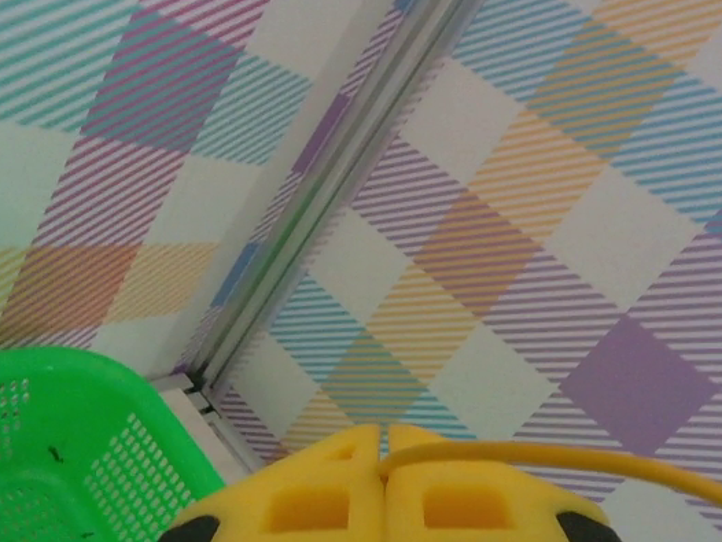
Query: Please report the distance between the lens and the point at (92, 379). [cm] Number only.
Result: 40.1
Query: Depth check: is the point at (88, 434) in front of the point at (223, 372) from the camera's point of view?
Result: Yes.
Query: Compute the depth difference, the point at (327, 177) minus the point at (154, 43). [cm] Number only.
Result: 21.0
